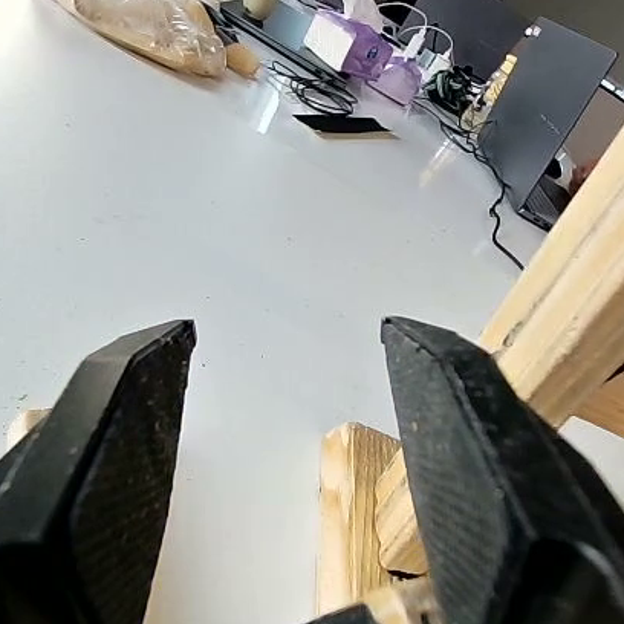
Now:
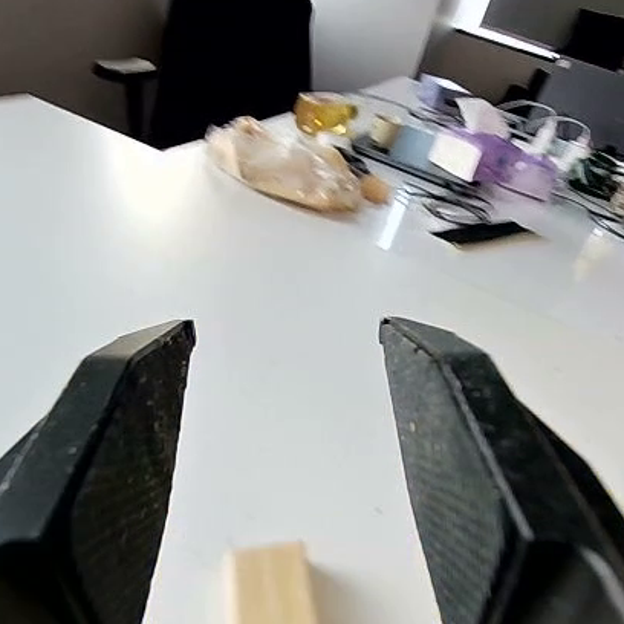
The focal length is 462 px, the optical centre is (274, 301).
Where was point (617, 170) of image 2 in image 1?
[471, 90]
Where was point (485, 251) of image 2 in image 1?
[346, 142]
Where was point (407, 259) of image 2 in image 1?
[267, 138]
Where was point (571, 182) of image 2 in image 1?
[430, 92]
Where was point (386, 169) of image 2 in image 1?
[256, 42]
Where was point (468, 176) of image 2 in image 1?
[339, 66]
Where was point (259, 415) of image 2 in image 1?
[78, 273]
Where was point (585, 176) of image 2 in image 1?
[442, 88]
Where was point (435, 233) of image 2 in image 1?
[297, 116]
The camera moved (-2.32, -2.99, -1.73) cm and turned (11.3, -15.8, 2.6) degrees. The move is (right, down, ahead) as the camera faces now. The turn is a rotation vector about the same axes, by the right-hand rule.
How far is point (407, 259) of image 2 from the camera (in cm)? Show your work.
Same point in image 1: (267, 138)
Lens distortion: small
Without the rotation = (267, 138) rotated by (-11.3, 15.8, -2.6) degrees = (389, 230)
Disparity in y = 230 - 259 = -29 px
Pixels from centre = 230 - 301 = -71 px
Depth = (focal length * move down - pixels from centre * move ahead) / disparity = (462 * (-2.99) - (-71) * (-1.73)) / (-29) = (-1381.38 - 122.83) / (-29) = -1504.21 / (-29) = 51.9 cm
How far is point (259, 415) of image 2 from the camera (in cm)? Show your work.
Same point in image 1: (78, 273)
Lens distortion: small
Without the rotation = (78, 273) rotated by (-11.3, 15.8, -2.6) degrees = (216, 369)
Disparity in y = 369 - 415 = -46 px
Pixels from centre = 369 - 301 = 68 px
Depth = (focal length * move down - pixels from centre * move ahead) / disparity = (462 * (-2.99) - 68 * (-1.73)) / (-46) = (-1381.38 - (-117.64)) / (-46) = -1263.74 / (-46) = 27.5 cm
